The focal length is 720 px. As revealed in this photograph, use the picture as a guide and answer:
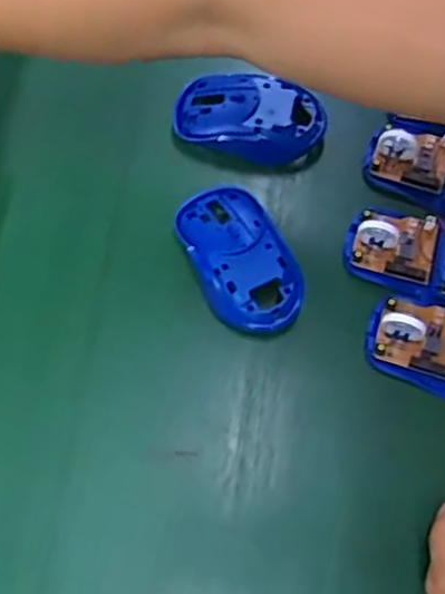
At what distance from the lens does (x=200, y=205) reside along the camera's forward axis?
47.6cm

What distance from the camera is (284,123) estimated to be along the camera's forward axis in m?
0.482

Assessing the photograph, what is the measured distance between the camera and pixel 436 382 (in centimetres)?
44.5

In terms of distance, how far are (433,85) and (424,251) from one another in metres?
0.187

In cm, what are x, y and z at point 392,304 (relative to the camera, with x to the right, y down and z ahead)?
(10.6, 0.4, 45.7)

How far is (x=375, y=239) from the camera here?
0.463m

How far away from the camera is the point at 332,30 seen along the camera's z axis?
11.78 inches

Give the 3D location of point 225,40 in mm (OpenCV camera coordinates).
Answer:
(2, -127, 349)

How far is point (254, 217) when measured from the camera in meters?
0.459

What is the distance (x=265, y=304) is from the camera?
1.481 ft

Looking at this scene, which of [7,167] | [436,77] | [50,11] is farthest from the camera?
[7,167]

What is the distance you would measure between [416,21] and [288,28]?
0.055 meters

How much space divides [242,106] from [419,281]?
16.6cm

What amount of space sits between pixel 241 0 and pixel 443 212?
0.236 meters

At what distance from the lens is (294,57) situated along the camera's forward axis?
0.324m

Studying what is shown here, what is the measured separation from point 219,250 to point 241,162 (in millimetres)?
88

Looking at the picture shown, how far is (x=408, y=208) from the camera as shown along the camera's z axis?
0.501 metres

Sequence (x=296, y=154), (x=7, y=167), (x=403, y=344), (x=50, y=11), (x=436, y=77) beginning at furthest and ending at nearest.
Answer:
(x=7, y=167) → (x=296, y=154) → (x=403, y=344) → (x=50, y=11) → (x=436, y=77)

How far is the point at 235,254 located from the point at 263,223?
0.094 ft

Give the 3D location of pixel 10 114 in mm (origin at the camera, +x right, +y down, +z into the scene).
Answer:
(-159, -137, 527)

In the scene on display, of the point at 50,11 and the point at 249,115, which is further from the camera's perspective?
the point at 249,115

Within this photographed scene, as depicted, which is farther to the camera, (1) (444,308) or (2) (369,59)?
(1) (444,308)

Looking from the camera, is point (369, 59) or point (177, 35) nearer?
point (369, 59)
